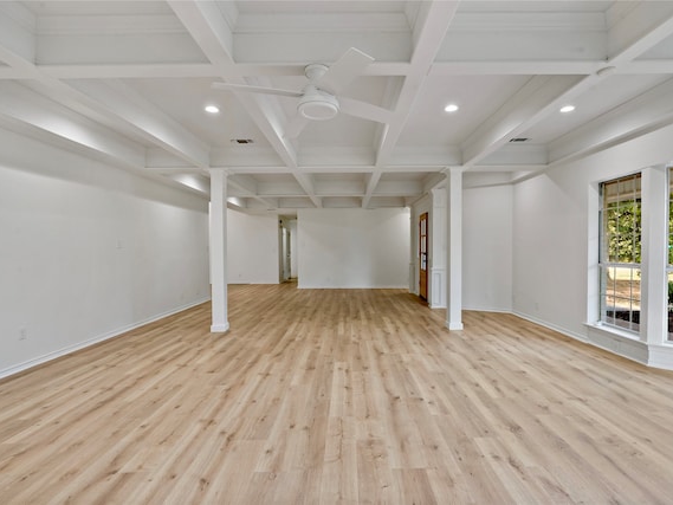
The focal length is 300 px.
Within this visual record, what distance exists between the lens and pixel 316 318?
5.74 meters

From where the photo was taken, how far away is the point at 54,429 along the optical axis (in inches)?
91.5

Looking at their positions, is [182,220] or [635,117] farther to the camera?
[182,220]

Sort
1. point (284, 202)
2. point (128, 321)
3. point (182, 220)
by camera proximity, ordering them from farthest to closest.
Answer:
point (284, 202)
point (182, 220)
point (128, 321)

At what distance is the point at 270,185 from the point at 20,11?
5175mm

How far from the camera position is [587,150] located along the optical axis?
380cm

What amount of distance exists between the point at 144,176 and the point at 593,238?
724 centimetres

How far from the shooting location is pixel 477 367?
325 cm

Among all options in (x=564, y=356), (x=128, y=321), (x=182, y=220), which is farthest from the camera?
(x=182, y=220)

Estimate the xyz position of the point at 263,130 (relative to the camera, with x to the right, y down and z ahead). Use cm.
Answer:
(-81, -137, 341)

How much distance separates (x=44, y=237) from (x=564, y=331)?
717cm

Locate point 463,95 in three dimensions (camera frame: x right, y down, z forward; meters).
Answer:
(1.36, -1.68, 3.13)

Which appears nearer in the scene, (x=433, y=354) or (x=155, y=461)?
(x=155, y=461)

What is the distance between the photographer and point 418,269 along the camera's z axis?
8257mm

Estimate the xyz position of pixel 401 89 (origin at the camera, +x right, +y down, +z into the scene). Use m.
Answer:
(0.58, -1.42, 2.58)

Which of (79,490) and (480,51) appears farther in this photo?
(480,51)

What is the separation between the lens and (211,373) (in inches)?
129

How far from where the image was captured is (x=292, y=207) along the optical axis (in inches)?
388

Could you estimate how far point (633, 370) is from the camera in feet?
9.86

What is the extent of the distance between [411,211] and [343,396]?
6.99m

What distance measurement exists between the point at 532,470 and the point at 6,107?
5.16 meters

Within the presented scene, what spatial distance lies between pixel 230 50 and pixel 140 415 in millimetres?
2891

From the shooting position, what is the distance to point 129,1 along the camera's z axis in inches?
82.5
